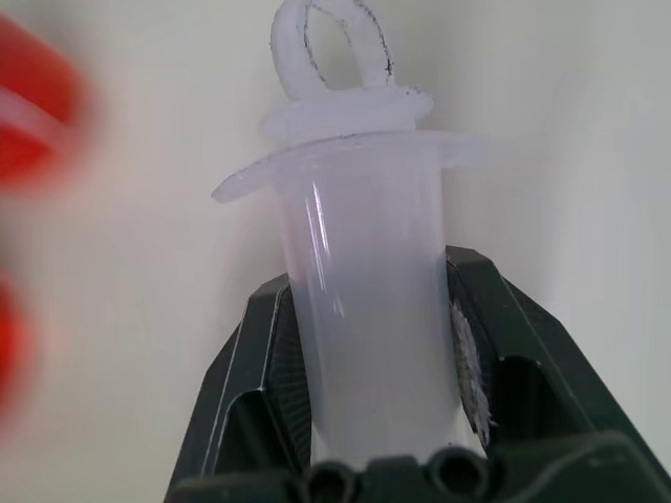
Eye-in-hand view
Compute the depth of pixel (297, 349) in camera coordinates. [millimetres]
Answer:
Around 80 millimetres.
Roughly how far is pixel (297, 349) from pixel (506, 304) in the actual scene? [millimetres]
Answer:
Around 39 millimetres.
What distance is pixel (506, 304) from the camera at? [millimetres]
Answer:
Around 67 millimetres.
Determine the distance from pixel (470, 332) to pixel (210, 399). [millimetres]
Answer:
Around 43 millimetres.
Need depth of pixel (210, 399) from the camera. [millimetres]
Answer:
Around 63 millimetres.
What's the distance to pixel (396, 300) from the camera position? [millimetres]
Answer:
Around 77 millimetres.
